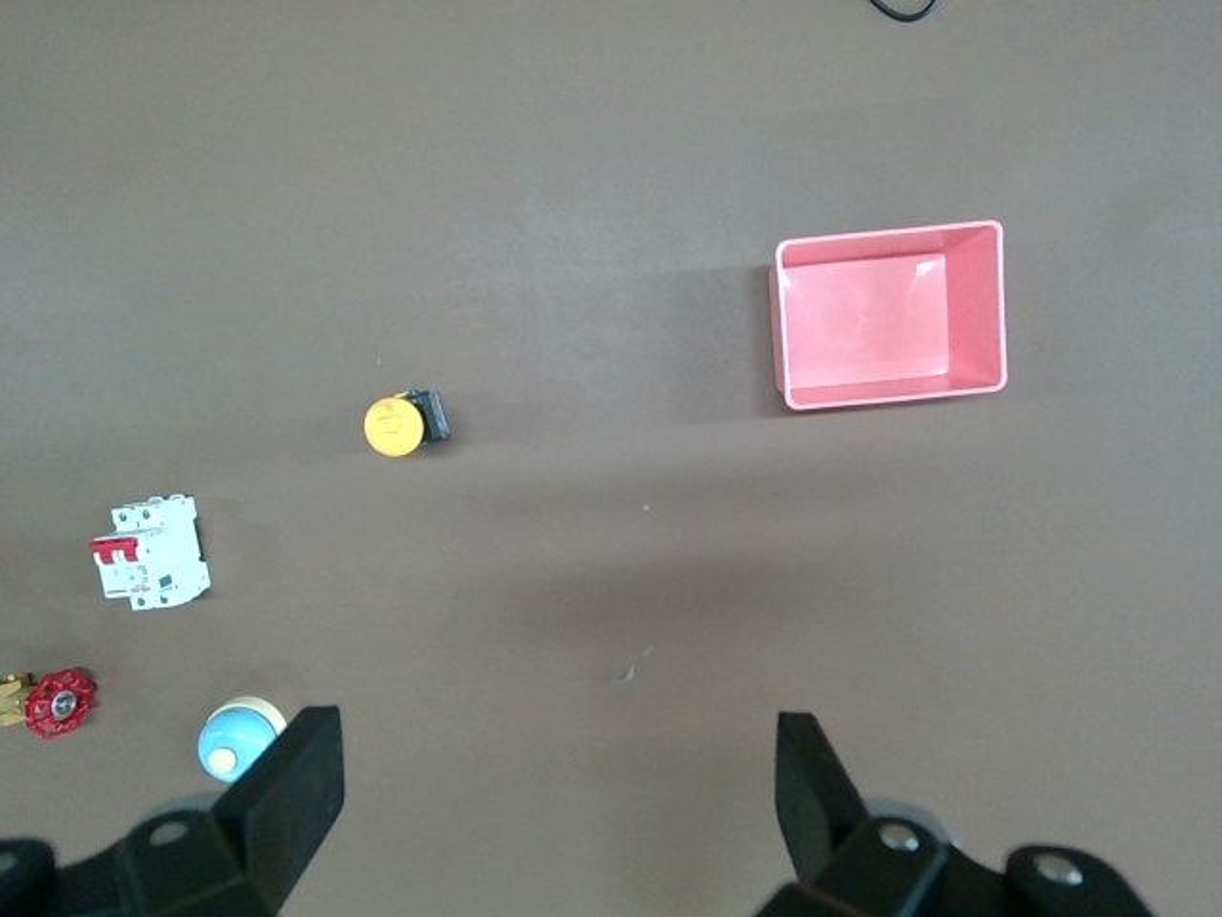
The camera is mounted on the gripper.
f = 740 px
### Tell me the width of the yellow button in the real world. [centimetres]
3.7 centimeters wide.

